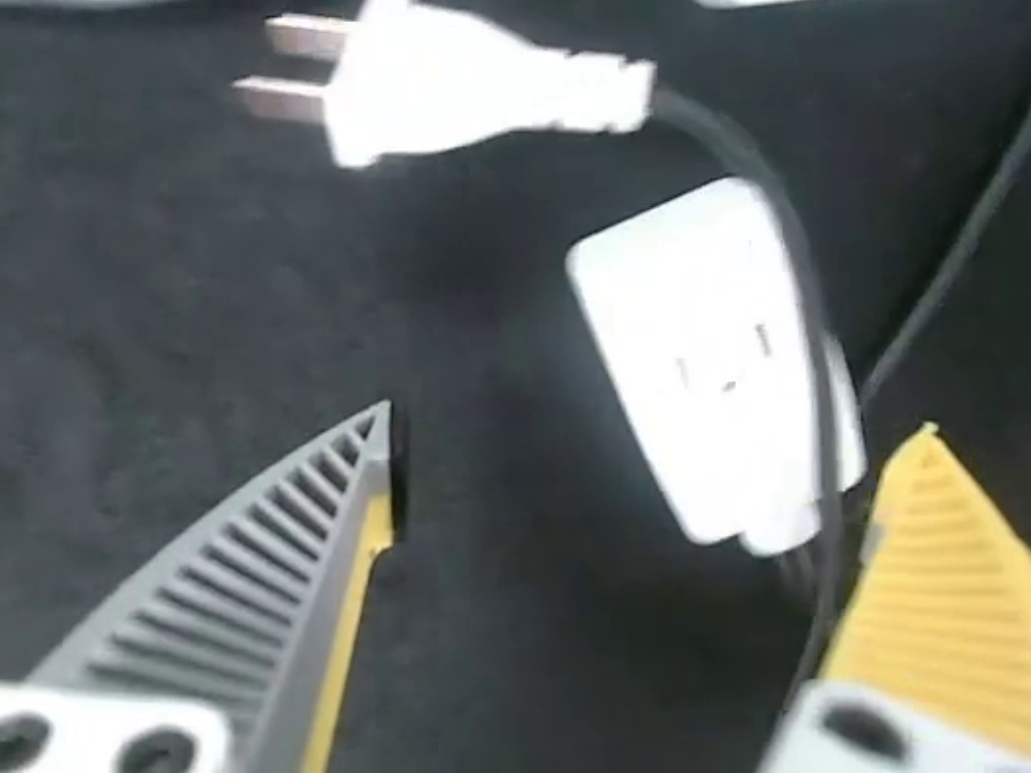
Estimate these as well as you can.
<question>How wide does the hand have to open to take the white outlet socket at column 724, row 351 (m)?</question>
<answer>0.028 metres</answer>
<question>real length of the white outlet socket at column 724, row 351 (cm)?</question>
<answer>5.9 centimetres</answer>
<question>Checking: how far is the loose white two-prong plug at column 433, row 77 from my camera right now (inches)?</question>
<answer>4.6 inches</answer>
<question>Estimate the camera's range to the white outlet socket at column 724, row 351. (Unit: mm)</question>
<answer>131 millimetres</answer>
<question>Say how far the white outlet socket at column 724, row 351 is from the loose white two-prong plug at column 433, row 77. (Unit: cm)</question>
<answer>5.8 centimetres</answer>
